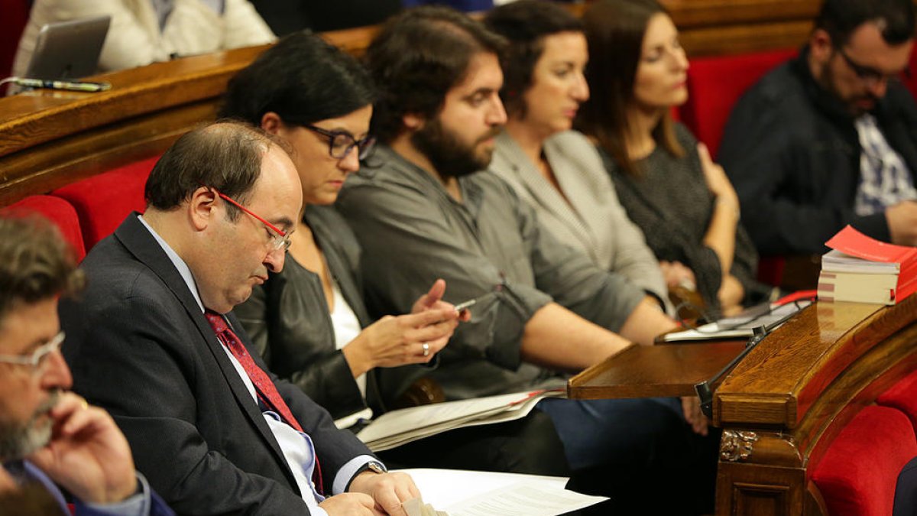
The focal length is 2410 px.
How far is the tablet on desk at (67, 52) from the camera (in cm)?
509.0
